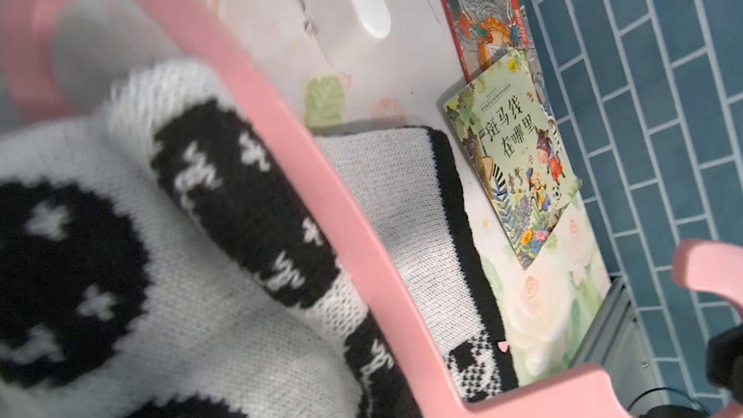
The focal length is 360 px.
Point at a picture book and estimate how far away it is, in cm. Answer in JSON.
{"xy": [505, 127], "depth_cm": 39.7}
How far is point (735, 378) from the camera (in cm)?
11.5
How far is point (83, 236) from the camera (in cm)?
11.1
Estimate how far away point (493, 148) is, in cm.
37.8
